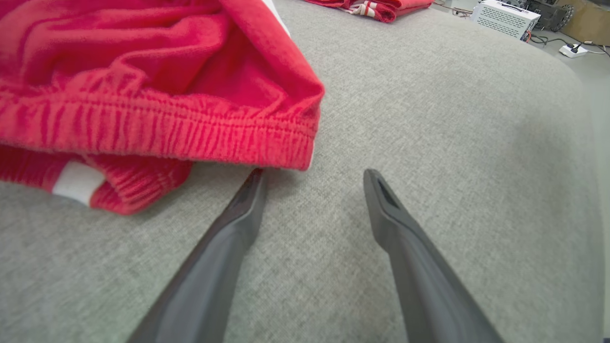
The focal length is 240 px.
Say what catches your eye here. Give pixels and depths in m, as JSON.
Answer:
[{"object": "gathered waistband", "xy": [155, 130], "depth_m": 0.076}]

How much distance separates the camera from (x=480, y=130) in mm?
167

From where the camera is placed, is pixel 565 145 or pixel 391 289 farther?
pixel 565 145

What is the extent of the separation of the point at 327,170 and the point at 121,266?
0.09 m

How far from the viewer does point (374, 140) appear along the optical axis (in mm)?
138

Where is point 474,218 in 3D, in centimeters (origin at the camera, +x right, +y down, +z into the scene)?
(8.6, 2.4, 11.8)

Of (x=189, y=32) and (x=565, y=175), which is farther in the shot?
(x=565, y=175)

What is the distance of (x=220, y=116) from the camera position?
0.282ft

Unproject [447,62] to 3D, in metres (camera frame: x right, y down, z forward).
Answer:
(0.144, -0.110, 0.232)

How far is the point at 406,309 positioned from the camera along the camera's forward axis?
6.8 cm

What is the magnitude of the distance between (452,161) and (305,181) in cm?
9.3

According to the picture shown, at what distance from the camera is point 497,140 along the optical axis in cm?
16.4

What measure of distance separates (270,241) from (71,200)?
81 mm

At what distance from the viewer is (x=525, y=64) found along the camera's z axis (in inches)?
10.45

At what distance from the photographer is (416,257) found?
6.8cm

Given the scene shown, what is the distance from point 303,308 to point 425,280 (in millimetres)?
41

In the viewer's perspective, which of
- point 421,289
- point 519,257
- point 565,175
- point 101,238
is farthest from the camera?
point 565,175

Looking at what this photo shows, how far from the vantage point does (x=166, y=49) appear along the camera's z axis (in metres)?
0.08
